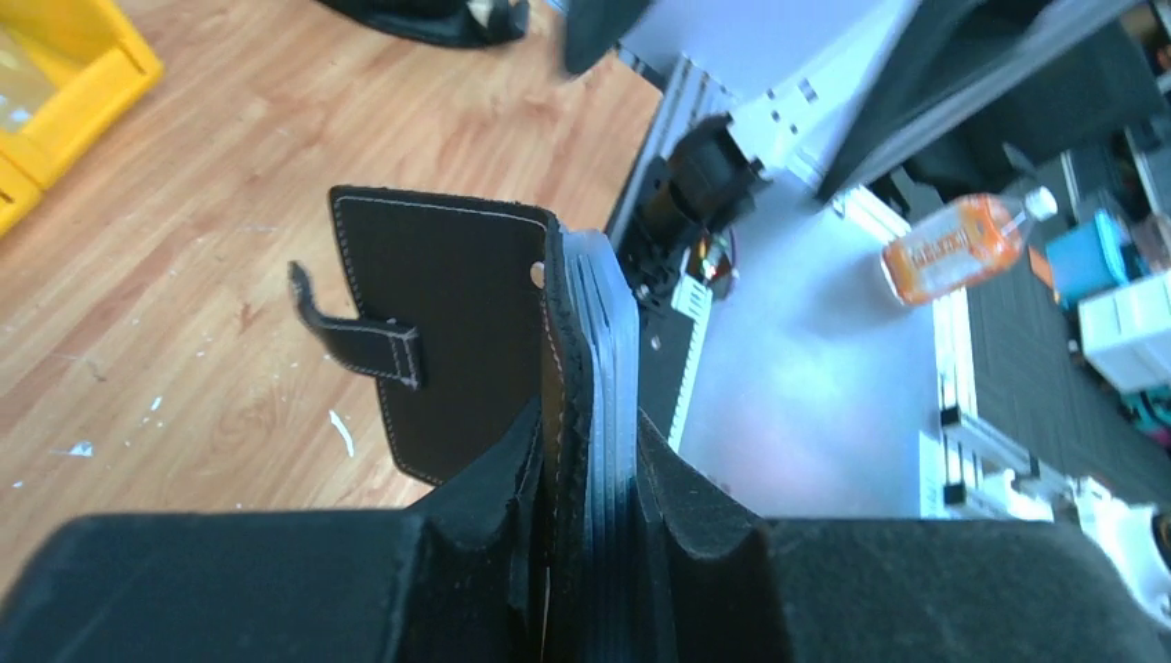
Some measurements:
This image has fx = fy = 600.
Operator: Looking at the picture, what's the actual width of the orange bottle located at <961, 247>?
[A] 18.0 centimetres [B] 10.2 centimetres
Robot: B
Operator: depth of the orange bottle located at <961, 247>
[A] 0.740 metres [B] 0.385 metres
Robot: A
